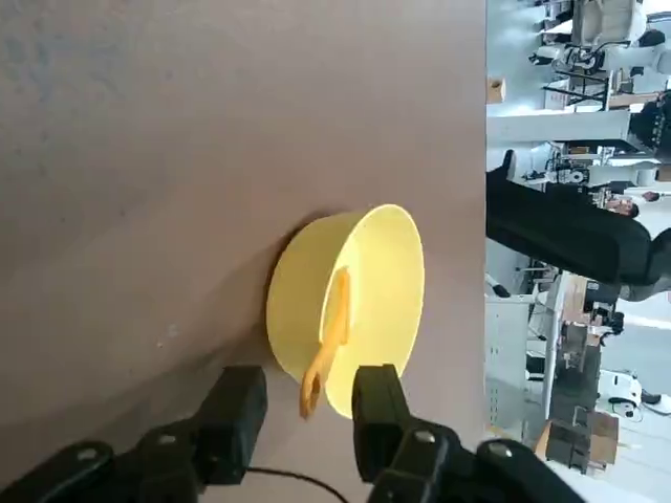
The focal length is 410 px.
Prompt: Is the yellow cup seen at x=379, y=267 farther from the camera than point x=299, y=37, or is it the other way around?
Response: Looks like the yellow cup seen at x=379, y=267.

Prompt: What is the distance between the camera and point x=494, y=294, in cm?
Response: The depth is 241.3 cm.

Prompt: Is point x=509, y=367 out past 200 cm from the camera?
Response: Yes.

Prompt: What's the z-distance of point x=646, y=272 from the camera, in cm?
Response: It's about 66.8 cm away.

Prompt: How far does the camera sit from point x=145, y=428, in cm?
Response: I'd say 16.2 cm.

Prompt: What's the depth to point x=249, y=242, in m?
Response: It's 0.198 m away.

